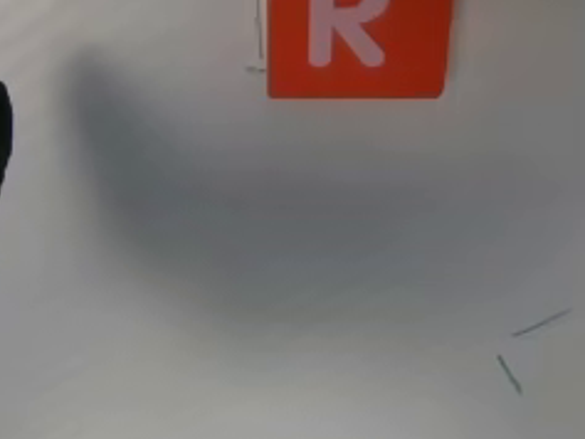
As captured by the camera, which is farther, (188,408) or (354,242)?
(188,408)

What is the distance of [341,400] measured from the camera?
0.187 meters

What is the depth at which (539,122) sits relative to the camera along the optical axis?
15.3cm

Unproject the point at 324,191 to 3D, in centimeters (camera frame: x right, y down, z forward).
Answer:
(0.6, -0.6, 15.9)

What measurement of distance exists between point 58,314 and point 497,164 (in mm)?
97

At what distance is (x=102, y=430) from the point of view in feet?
0.622

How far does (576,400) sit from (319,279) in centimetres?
6.8

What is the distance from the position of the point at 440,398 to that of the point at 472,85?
7.6 centimetres

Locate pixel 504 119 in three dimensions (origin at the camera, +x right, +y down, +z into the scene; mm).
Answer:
(40, -19, 153)

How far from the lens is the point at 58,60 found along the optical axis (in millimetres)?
143

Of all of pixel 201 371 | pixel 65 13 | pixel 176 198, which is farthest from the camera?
pixel 201 371

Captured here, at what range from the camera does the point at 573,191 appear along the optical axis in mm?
161

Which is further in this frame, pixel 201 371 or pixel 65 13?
pixel 201 371

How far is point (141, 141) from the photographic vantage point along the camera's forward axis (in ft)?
0.498

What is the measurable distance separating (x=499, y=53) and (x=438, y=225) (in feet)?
0.123

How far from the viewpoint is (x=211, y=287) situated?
0.557 feet

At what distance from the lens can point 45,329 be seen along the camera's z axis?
17.4 cm

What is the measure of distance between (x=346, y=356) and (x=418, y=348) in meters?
0.016

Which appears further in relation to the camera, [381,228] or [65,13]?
[381,228]

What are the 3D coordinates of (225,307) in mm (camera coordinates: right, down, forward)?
(-15, 18, 172)

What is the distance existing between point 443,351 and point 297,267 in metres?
0.039

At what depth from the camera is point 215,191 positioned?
0.518 feet

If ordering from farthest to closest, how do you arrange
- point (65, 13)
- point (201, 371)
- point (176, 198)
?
point (201, 371)
point (176, 198)
point (65, 13)
